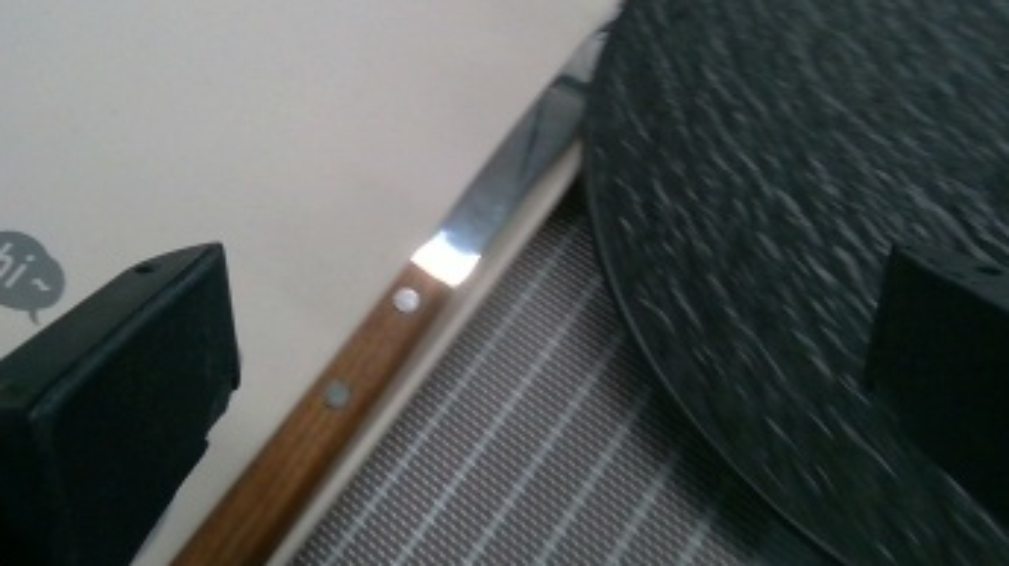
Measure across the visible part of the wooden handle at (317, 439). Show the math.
True size ≈ 1.4 cm
Opposite edges: (288, 416), (336, 454)
Size in pixels = sqrt((336 - 288)^2 + (454 - 416)^2) = 61 px
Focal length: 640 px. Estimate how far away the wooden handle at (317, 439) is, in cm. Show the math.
Distance = focal length * true size / size in pixels = 640 * 1.4 / 61 = 14.7 cm
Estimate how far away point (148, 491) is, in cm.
6.9
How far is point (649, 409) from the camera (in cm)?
15.3
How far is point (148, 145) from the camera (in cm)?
19.1
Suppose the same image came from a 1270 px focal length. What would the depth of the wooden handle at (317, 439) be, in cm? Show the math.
Distance = focal length * true size / size in pixels = 1270 * 1.4 / 61 = 29.1 cm
